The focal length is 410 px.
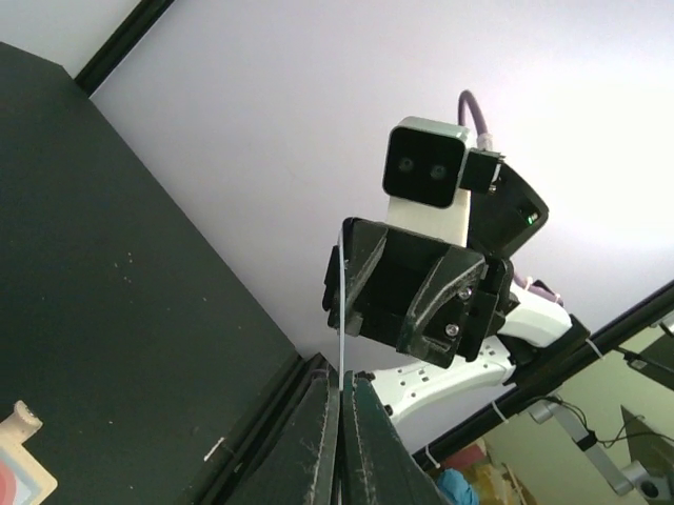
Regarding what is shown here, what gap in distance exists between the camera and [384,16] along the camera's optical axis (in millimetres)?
730

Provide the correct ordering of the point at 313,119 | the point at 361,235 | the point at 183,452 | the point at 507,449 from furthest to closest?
the point at 507,449, the point at 313,119, the point at 183,452, the point at 361,235

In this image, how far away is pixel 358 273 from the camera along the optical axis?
0.193 m

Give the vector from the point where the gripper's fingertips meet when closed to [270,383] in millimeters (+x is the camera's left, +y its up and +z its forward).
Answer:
(104, -160, 526)

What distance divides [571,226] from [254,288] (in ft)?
1.976

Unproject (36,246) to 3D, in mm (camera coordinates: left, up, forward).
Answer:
(325, 10, 439)

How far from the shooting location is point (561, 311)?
1.633ft

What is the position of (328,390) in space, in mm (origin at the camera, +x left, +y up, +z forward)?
(2, -27, 81)

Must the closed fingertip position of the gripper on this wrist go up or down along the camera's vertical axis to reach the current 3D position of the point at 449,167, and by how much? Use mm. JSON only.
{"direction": "up", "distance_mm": 81}

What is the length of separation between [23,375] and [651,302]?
87.6cm

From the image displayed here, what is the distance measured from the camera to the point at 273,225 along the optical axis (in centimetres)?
82.0

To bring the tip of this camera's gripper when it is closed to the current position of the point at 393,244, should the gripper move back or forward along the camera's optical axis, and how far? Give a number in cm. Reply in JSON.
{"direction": "forward", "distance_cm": 14.3}

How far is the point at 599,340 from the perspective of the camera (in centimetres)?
71.7

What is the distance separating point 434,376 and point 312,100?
54.0 centimetres

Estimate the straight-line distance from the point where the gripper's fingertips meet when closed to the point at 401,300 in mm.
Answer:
152

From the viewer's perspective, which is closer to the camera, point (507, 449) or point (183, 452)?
point (183, 452)

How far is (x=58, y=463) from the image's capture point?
0.317 metres

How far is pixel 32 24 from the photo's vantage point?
2.253ft

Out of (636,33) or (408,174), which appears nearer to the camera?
(408,174)

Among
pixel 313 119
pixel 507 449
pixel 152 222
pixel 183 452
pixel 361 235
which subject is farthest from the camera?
pixel 507 449

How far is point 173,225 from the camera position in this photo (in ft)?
2.306

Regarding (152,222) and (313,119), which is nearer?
(152,222)

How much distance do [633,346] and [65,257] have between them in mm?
927

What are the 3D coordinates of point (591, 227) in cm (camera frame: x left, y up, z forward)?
(-43.8, 4.8, 71.0)

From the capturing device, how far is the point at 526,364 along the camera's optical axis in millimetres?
537

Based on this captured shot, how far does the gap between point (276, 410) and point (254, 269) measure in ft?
1.041

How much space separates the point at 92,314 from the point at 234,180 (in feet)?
1.446
